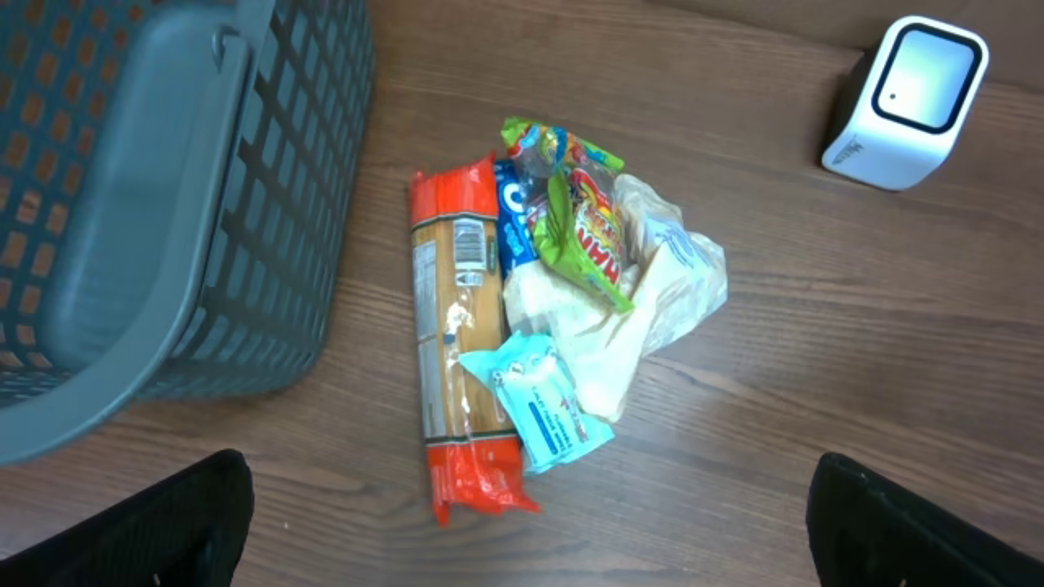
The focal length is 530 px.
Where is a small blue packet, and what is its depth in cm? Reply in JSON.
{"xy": [519, 369], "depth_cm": 39.4}
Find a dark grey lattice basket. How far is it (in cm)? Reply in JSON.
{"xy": [240, 67], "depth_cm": 22.9}
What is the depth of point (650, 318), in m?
0.421
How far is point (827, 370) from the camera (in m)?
0.467
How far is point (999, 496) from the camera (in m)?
0.443
